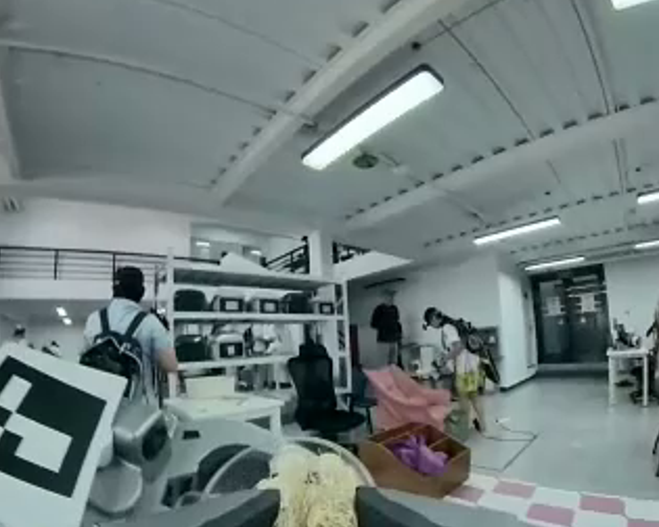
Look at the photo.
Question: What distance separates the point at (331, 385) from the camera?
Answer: Approximately 3.0 metres.

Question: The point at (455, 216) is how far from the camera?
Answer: Approximately 4.5 metres.

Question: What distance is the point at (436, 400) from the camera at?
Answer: Approximately 2.7 metres.

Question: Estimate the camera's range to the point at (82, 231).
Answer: Approximately 6.4 metres.

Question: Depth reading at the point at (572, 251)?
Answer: Approximately 5.3 metres.

